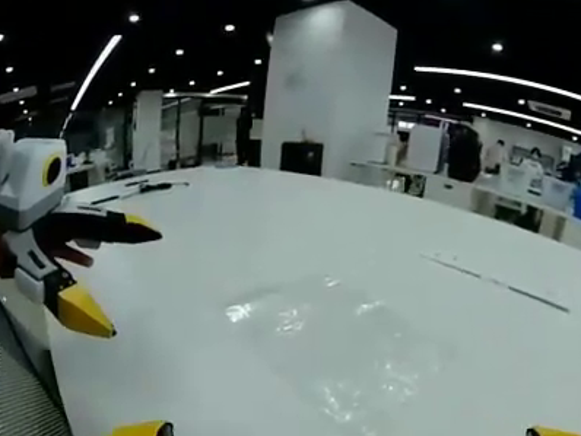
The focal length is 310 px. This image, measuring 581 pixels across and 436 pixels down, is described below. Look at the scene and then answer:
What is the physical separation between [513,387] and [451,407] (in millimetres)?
81

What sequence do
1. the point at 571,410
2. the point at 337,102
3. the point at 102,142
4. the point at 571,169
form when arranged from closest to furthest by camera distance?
the point at 571,410
the point at 337,102
the point at 571,169
the point at 102,142

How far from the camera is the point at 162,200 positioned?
942 mm

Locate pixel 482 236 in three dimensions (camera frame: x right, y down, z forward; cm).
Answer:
(49.2, 3.2, 69.3)

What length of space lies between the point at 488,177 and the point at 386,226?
83.18 inches

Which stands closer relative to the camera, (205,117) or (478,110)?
(478,110)

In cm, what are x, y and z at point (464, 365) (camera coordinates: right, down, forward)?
(17.3, 14.4, 24.9)

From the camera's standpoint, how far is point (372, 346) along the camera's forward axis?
28.7cm

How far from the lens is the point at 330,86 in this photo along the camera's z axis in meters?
2.698

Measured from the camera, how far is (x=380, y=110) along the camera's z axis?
10.178ft

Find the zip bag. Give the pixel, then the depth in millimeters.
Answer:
(339, 344), 291 millimeters

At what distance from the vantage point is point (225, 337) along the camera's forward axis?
0.300 m

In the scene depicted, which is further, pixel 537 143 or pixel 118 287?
pixel 537 143

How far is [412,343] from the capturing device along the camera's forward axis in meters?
0.288

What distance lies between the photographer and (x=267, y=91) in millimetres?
3232

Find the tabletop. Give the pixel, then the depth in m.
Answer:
(580,374), 0.202 m

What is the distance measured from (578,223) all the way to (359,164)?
187.8cm

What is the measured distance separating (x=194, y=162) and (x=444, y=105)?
5048 mm

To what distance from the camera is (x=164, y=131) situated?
5.915 meters
